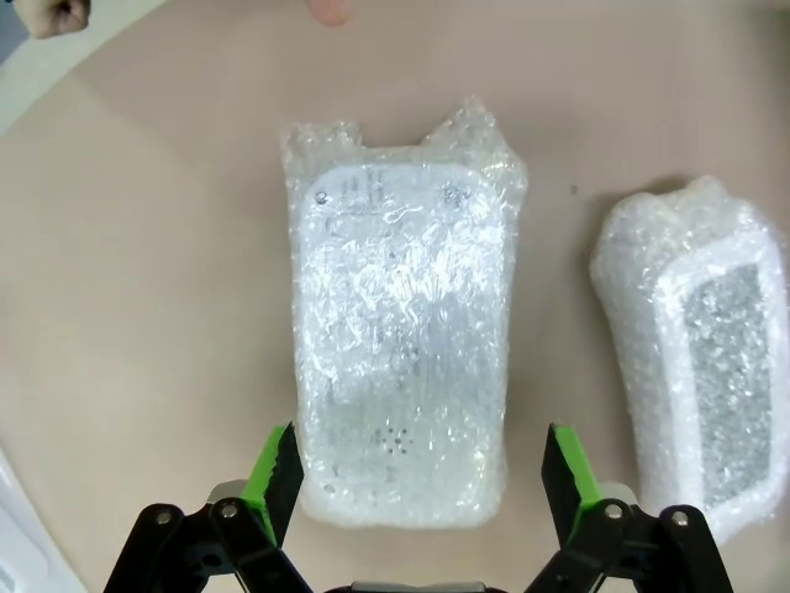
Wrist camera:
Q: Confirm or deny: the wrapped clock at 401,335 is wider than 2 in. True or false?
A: true
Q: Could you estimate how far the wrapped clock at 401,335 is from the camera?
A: about 0.15 m
